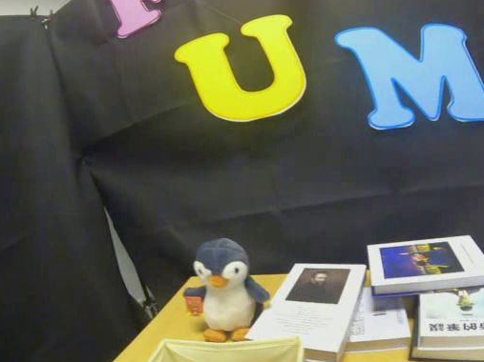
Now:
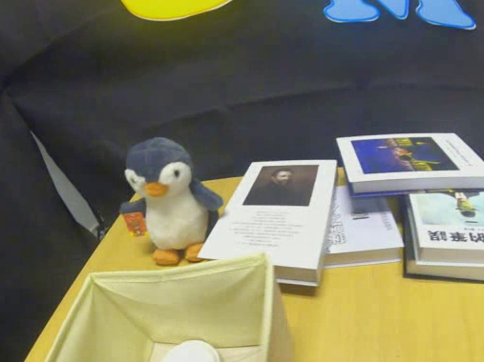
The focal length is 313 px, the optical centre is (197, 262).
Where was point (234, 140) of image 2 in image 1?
[282, 239]
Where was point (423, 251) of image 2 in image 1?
[424, 340]
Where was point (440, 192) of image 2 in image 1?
[446, 292]
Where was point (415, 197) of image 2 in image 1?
[424, 297]
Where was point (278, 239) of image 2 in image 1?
[310, 329]
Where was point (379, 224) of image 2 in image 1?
[393, 319]
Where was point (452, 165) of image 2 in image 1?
[459, 267]
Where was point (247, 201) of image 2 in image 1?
[289, 297]
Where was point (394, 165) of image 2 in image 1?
[411, 270]
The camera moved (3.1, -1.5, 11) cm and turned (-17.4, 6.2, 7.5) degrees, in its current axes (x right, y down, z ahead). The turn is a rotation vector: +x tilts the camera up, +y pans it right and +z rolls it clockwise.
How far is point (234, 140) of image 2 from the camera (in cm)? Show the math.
Match in image 1: (282, 239)
Lens distortion: too large to triangulate
Depth: about 72.6 cm
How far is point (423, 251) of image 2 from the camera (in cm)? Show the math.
Match in image 1: (424, 340)
Lens distortion: too large to triangulate
Depth: about 31.0 cm
